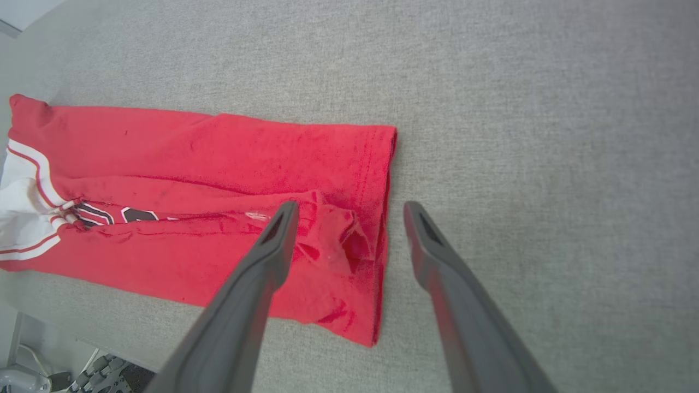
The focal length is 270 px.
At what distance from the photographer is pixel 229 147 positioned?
19.0 centimetres

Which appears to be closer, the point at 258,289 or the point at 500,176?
the point at 258,289

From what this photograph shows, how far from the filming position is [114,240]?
0.706 feet

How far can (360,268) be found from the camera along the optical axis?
0.15 m

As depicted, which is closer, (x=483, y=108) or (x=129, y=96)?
(x=483, y=108)

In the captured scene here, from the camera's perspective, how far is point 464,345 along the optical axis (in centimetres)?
6.2

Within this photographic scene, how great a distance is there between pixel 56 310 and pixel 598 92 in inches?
19.09

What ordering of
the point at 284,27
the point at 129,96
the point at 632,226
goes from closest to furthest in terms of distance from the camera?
1. the point at 632,226
2. the point at 284,27
3. the point at 129,96

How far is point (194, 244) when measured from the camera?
19.2 cm

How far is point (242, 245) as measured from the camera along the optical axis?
7.16 inches

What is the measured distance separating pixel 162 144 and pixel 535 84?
26.4 cm

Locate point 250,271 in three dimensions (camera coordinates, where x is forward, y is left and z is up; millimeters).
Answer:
(74, 27, -22)

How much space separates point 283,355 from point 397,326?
0.08 metres

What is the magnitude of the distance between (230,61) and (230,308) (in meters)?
0.22

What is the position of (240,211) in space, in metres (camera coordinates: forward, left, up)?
(0.180, 0.073, -0.012)

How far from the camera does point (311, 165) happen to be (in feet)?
0.56

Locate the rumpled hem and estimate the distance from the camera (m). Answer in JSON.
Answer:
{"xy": [350, 240], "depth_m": 0.157}

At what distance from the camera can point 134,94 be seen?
0.25 m
